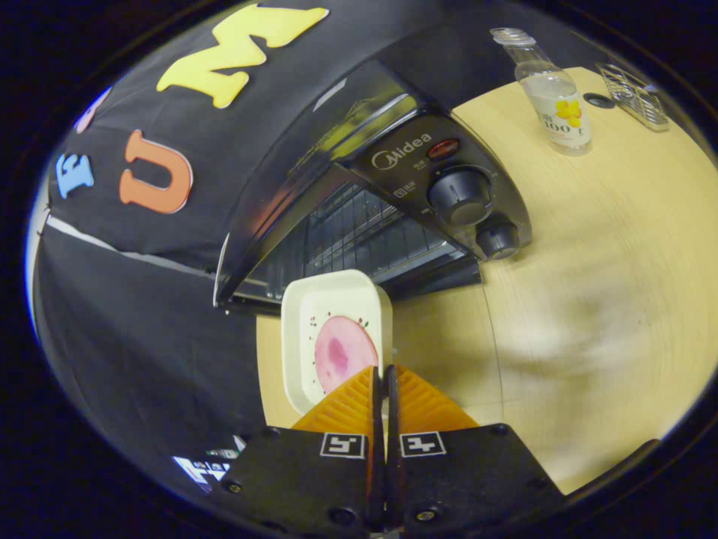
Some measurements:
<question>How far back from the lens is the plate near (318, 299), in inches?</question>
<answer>8.3 in</answer>
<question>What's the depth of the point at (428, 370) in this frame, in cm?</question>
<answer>23.4 cm</answer>
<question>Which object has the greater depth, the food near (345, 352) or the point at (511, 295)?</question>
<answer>The point at (511, 295)</answer>
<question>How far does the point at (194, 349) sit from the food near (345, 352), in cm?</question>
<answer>108.6 cm</answer>
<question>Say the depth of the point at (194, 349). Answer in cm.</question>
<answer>86.4 cm</answer>
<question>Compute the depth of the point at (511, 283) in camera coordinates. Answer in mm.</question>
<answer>198 mm</answer>
